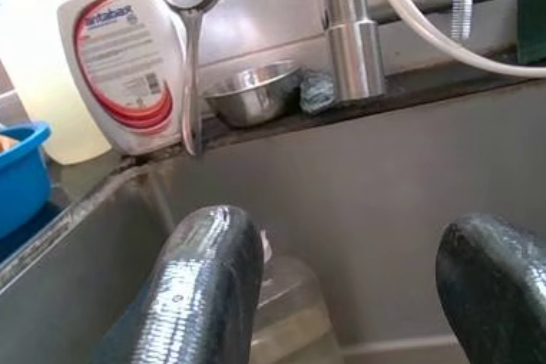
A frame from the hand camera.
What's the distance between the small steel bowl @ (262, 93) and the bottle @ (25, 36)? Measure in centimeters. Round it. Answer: In the real scene, the small steel bowl @ (262, 93) and the bottle @ (25, 36) are separated by 20 cm, point to point.
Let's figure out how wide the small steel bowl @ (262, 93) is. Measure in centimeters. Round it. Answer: In reality, the small steel bowl @ (262, 93) is 7 cm wide.
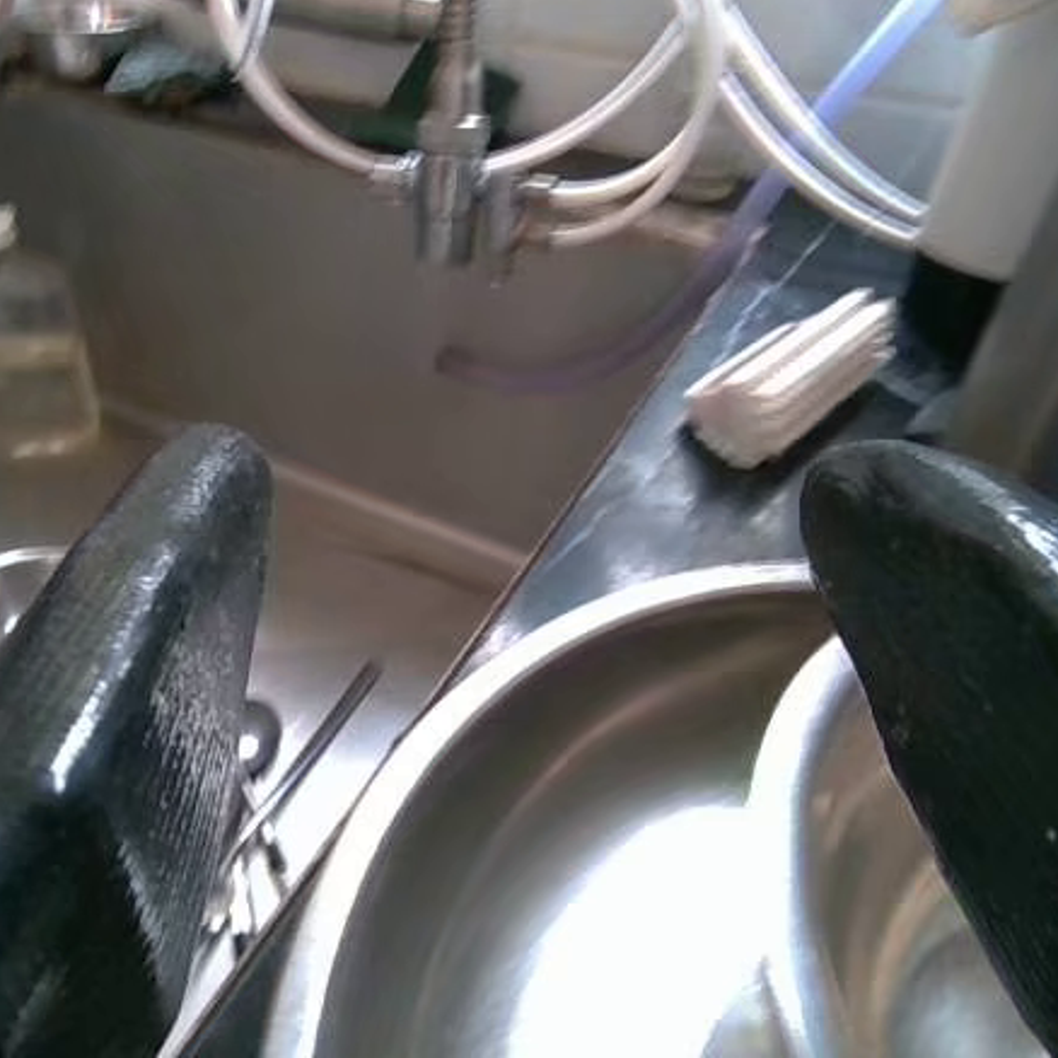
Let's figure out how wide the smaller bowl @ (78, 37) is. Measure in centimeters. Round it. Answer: In reality, the smaller bowl @ (78, 37) is 7 cm wide.
